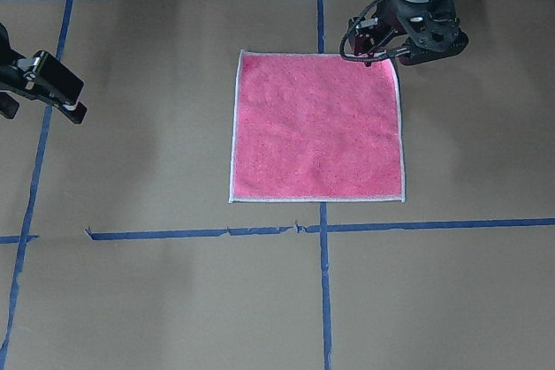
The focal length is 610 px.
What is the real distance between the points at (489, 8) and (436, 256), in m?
0.434
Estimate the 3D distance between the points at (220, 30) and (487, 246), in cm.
52.6
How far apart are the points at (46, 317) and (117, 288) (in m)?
0.091
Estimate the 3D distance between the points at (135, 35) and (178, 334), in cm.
46.5
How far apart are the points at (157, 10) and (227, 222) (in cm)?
37.7
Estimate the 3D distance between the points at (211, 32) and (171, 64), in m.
0.082
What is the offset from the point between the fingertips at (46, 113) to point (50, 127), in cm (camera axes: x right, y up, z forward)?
-9.2, -0.7, 18.8
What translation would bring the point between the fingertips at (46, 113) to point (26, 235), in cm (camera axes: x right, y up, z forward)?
-9.2, -15.4, 12.3
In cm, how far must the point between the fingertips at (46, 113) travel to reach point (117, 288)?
24.4
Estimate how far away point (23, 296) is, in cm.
78.0
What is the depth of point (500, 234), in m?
0.842
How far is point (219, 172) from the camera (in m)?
0.854
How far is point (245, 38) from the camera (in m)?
0.957
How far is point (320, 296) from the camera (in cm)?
79.7
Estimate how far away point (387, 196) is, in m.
0.855
